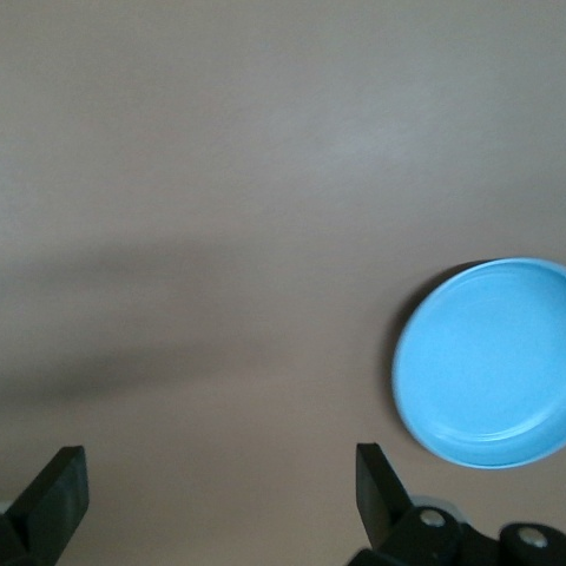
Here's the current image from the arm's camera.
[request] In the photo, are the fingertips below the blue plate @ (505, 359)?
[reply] yes
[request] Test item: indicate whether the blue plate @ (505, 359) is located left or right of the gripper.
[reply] right
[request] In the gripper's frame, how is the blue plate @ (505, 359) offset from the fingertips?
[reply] right: 24.7 cm, down: 3.9 cm, forward: 25.1 cm
